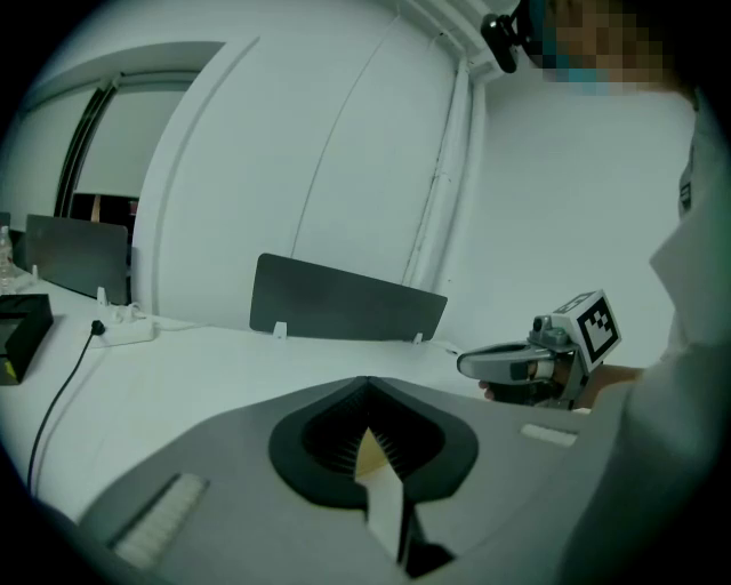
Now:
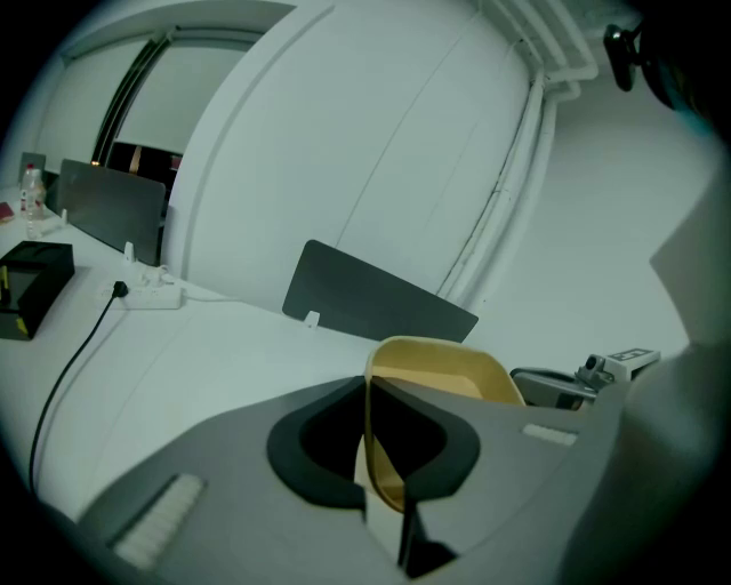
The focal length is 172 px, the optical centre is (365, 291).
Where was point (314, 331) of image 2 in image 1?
[285, 342]
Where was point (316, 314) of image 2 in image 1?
[284, 324]
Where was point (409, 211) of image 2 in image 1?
[355, 211]
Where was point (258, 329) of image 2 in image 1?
[229, 348]
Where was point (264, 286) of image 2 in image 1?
[231, 308]
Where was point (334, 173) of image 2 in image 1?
[276, 189]
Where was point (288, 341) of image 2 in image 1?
[259, 353]
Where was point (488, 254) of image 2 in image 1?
[443, 236]
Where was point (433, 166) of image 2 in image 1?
[370, 165]
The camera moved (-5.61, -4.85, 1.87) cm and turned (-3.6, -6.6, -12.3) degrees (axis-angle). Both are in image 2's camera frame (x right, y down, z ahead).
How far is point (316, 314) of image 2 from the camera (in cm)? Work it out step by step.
Match in image 1: (284, 324)
Lens distortion: small
Corrected for the turn = (284, 324) rotated by (3.6, 6.6, 12.3) degrees = (304, 297)
Parallax in y = 297 - 314 = -17 px
Pixels from centre = 297 - 291 = 6 px
Depth = (focal length * move down - pixels from centre * move ahead) / parallax = (172 * (-4.85) - 6 * 1.87) / (-17) = (-834.2 - 11.22) / (-17) = -845.42 / (-17) = 49.7 cm
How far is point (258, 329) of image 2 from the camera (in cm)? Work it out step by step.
Match in image 1: (229, 348)
Lens distortion: too large to triangulate
Depth: about 39.5 cm
